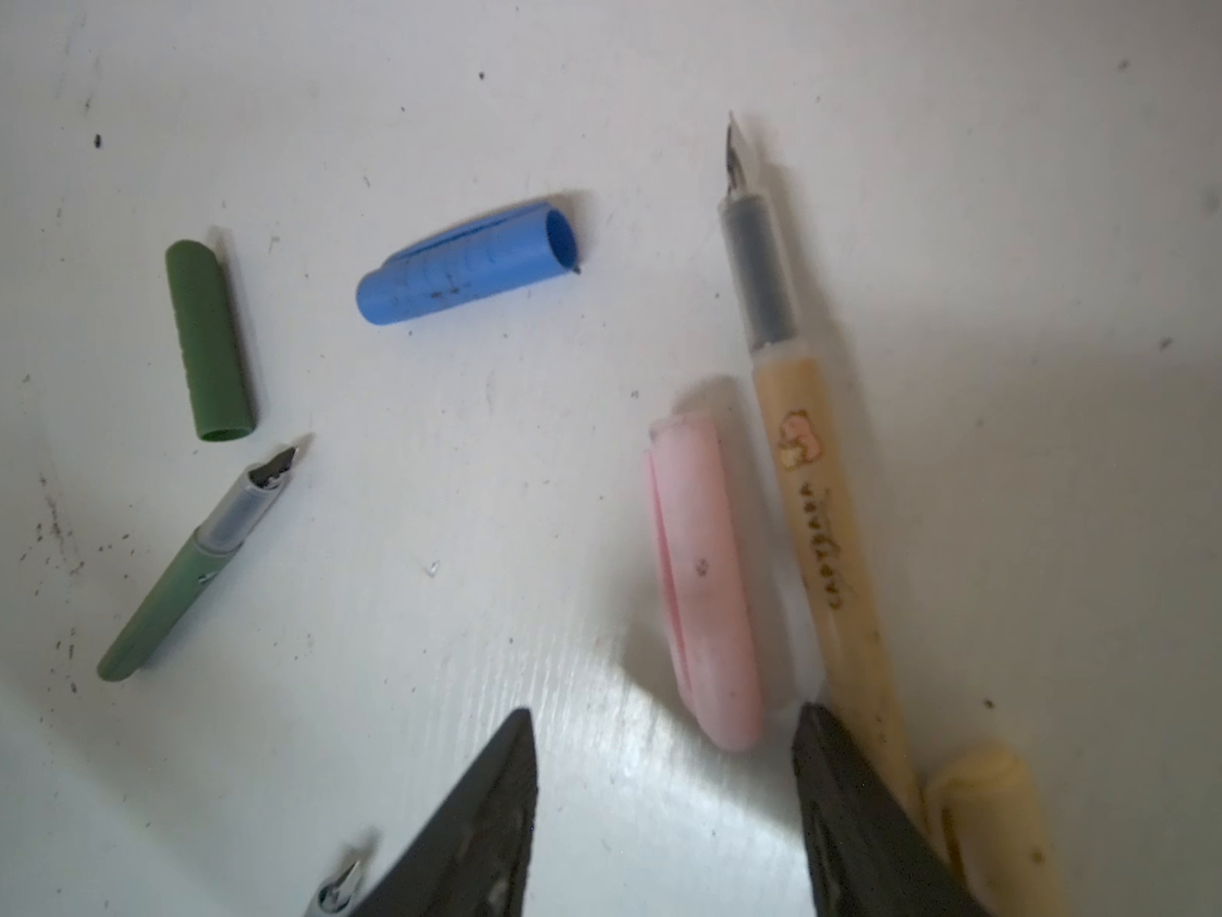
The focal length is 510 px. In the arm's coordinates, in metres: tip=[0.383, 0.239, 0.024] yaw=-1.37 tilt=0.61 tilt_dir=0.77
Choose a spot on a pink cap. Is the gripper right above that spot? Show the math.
Pink cap: pixel (701, 571)
Where the gripper would land: (685, 704)
Gap right in the image ≈ 0.007 m
Gap up in the image ≈ 0.028 m
Image right, in the arm's axes = (cos(yaw), sin(yaw)) = (cos(-1.37), sin(-1.37)) = (0.199, -0.980)
Image up, in the arm's axes = (-sin(yaw), cos(yaw)) = (0.980, 0.199)
Move = gap right * image right + gap up * image up = 0.007 * (0.199, -0.980) + 0.028 * (0.980, 0.199) = (0.029, -0.001) m
New position = tip + move = (0.383, 0.239) + (0.029, -0.001) = (0.412, 0.238) m
Length of the move = sqrt(0.029^2 + (-0.001)^2) = 0.029 m
Lined up (within 0.02 m)? 0.029 >= 0.02, so no
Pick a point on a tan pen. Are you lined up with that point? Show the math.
Tan pen: pixel (819, 509)
Where the gripper would land: (685, 704)
Gap right in the image ≈ 0.029 m
Gap up in the image ≈ 0.040 m
Image right, in the arm's axes = (cos(yaw), sin(yaw)) = (cos(-1.37), sin(-1.37)) = (0.199, -0.980)
Image up, in the arm's axes = (-sin(yaw), cos(yaw)) = (0.980, 0.199)
Move = gap right * image right + gap up * image up = 0.029 * (0.199, -0.980) + 0.040 * (0.980, 0.199) = (0.045, -0.020) m
New position = tip + move = (0.383, 0.239) + (0.045, -0.020) = (0.428, 0.219) m
Length of the move = sqrt(0.045^2 + (-0.020)^2) = 0.049 m
Lined up (within 0.02 m)? 0.049 >= 0.02, so no
